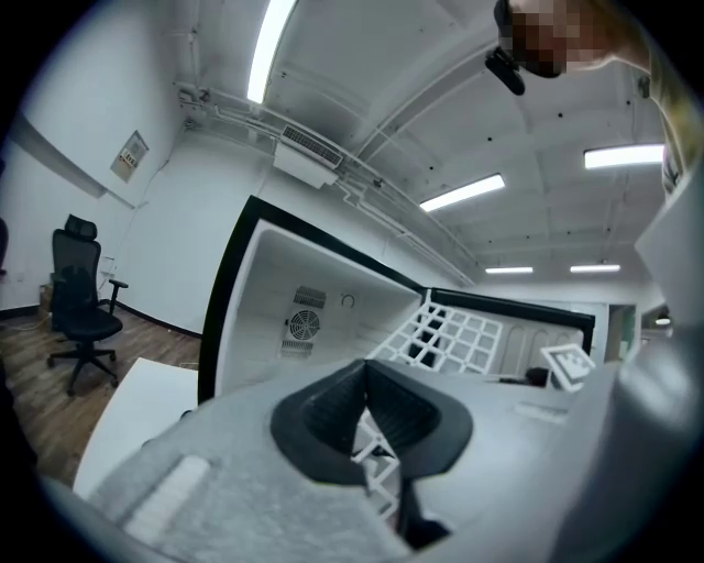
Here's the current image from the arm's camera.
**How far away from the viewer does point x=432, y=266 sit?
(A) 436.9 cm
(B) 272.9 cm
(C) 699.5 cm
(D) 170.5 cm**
(A) 436.9 cm

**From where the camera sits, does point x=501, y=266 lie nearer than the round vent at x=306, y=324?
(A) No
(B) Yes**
(A) No

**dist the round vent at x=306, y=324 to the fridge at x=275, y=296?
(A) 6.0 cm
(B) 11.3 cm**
(B) 11.3 cm

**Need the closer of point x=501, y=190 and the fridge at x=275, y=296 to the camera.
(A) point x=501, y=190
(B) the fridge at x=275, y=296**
(B) the fridge at x=275, y=296

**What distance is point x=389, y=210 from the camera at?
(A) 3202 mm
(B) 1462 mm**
(A) 3202 mm

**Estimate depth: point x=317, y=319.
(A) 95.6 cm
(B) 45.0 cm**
(B) 45.0 cm

